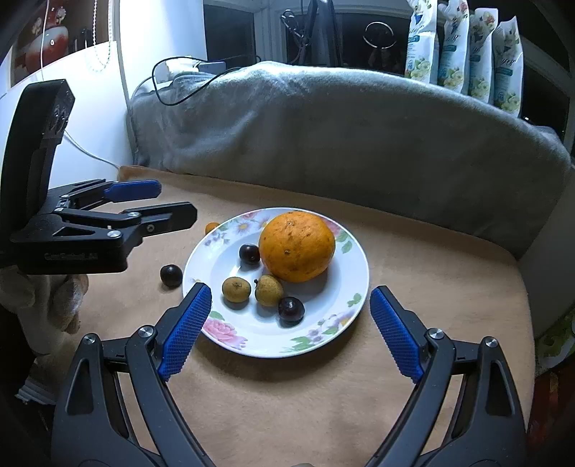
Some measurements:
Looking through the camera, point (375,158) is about 23.7cm away.
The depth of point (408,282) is 20.5cm.
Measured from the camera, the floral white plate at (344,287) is 19.2cm away.
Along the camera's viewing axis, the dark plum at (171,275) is 21.4cm out.
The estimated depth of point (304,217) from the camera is 20.5cm.
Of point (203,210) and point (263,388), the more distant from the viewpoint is point (203,210).
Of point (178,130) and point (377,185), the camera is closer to point (377,185).
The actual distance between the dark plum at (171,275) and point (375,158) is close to 26.6cm.
